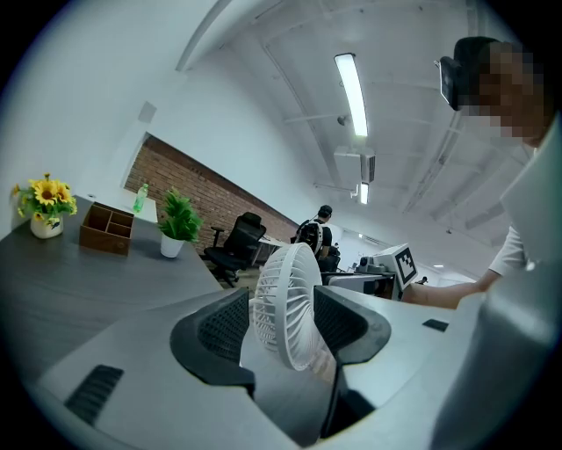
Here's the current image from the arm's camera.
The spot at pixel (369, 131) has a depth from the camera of 2.02 m.
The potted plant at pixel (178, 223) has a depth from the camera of 0.47 m.
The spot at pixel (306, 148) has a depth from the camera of 3.16 m.
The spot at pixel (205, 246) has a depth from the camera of 2.19 m.
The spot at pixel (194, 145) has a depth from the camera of 1.48 m.
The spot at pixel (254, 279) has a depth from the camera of 2.53 m.
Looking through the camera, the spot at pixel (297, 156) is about 3.15 m away.
